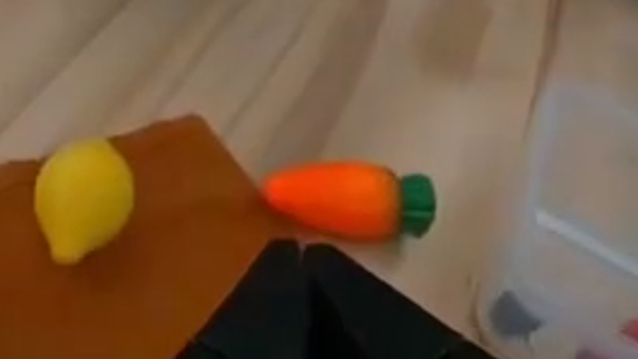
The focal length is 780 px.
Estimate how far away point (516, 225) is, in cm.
42.0
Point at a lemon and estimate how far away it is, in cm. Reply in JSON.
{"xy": [87, 177], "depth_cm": 33.4}
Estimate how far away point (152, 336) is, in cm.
33.6
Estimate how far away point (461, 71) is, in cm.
53.8
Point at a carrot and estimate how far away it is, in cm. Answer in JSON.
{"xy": [350, 201], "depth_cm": 38.4}
